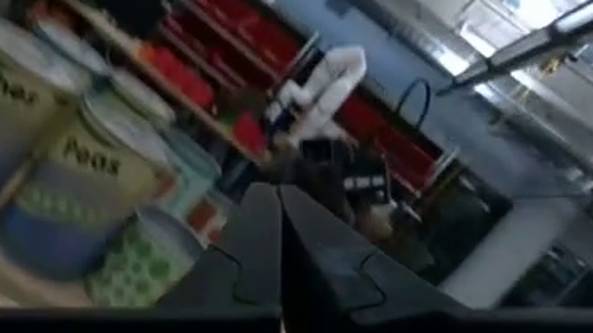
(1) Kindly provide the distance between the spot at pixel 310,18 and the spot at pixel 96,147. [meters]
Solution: around 4.56 meters
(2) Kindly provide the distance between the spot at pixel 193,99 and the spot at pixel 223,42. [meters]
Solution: around 1.35 meters
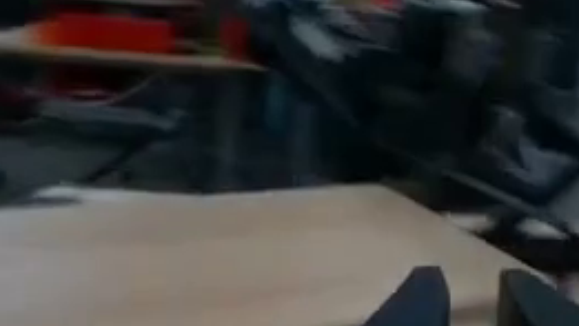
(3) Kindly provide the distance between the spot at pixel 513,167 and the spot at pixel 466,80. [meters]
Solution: around 0.10 meters
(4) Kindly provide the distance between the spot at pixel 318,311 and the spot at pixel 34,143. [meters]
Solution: around 4.36 meters
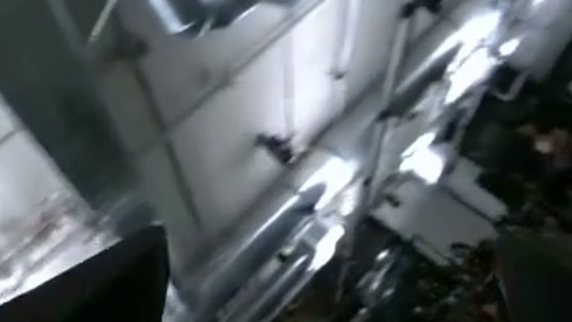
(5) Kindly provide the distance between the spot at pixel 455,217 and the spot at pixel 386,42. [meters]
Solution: around 1.60 meters
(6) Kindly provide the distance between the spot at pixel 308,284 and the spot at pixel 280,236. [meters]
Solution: around 0.65 meters
